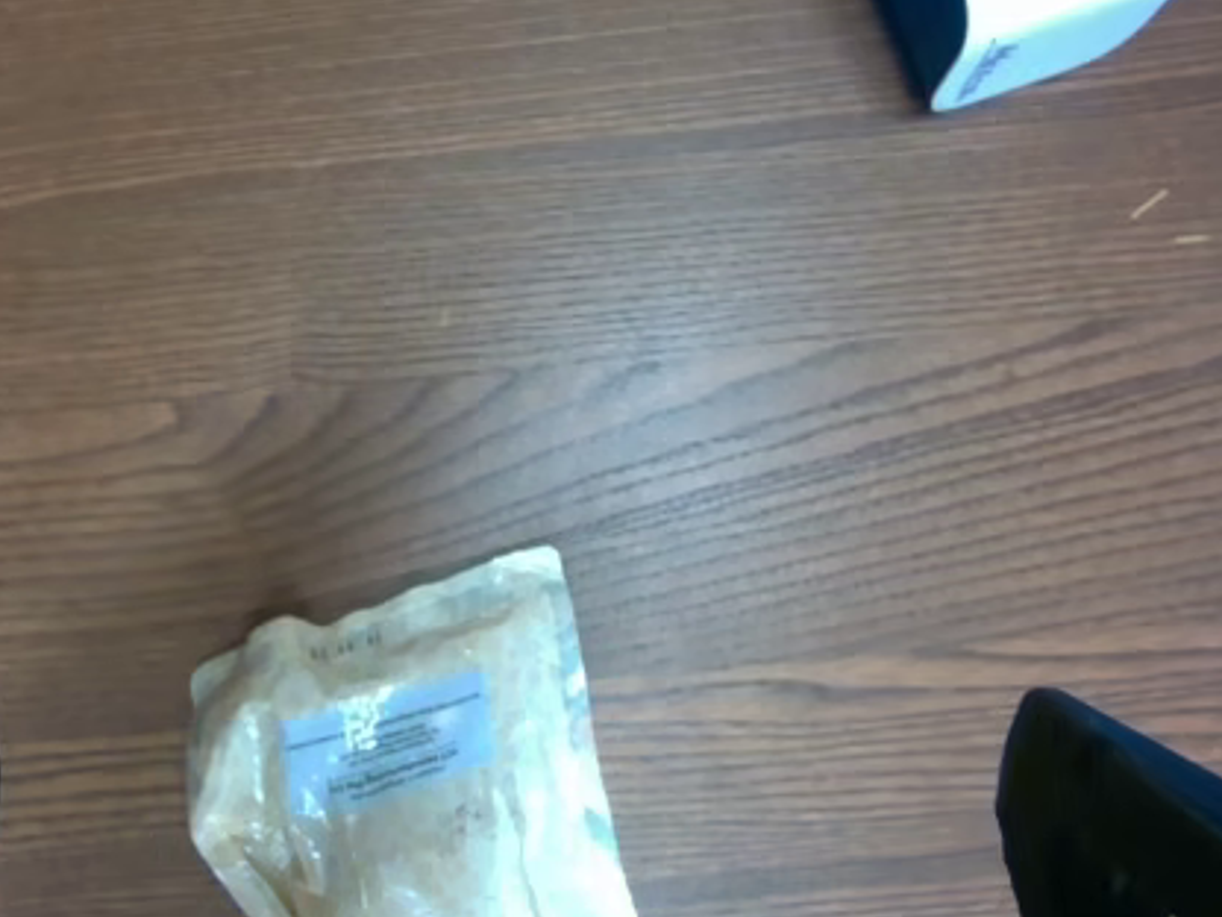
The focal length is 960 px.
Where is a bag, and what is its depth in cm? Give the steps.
Pixel: (398, 780)
Edges: (192, 821), (592, 738)
Apparent span = sqrt((592 - 192)^2 + (821 - 738)^2) = 409 px
Actual span ≈ 14.0 cm
Distance from the camera = focal length * actual span / apparent span = 960 * 14.0 / 409 = 32.9 cm
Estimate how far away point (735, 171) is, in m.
0.379
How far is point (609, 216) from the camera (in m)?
0.377
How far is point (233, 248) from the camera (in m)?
0.374
